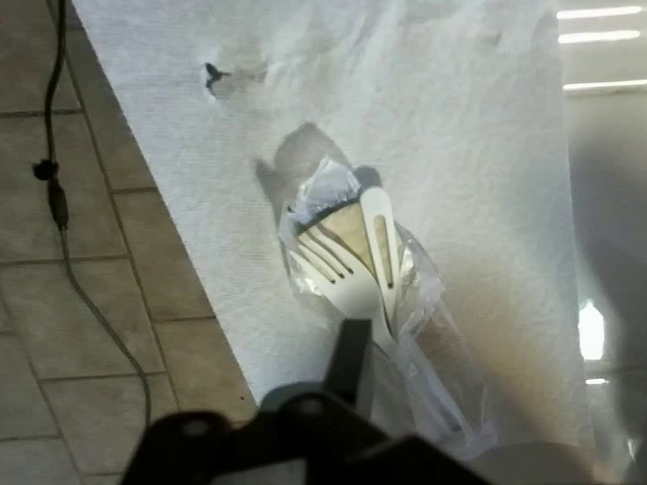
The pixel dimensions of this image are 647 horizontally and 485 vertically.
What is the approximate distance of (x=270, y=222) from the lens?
0.955 feet

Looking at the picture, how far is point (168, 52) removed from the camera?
0.851 feet

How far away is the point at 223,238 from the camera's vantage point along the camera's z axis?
0.292 metres

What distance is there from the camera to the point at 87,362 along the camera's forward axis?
5.053 feet

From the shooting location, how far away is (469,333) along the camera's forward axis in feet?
1.042

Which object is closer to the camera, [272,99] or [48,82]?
[272,99]

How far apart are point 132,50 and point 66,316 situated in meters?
1.341

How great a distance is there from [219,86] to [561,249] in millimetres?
167

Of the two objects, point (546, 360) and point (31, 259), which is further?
point (31, 259)

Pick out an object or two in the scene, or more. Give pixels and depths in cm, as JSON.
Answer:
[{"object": "white paper towel", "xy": [435, 79], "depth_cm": 26.2}]

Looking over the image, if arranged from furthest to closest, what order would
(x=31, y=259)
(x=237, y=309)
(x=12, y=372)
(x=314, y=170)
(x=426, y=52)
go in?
(x=12, y=372) > (x=31, y=259) > (x=237, y=309) > (x=314, y=170) > (x=426, y=52)

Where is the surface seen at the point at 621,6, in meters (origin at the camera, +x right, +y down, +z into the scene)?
(0.116, -0.093, 0.242)

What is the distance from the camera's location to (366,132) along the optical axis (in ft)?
0.899

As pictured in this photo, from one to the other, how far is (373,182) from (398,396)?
12.1 cm

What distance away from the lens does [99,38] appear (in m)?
0.255

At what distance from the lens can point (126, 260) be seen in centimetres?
140.9

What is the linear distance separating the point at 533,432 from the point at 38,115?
1187mm

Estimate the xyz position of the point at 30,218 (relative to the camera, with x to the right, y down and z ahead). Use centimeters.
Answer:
(-57.3, -4.5, 138.8)
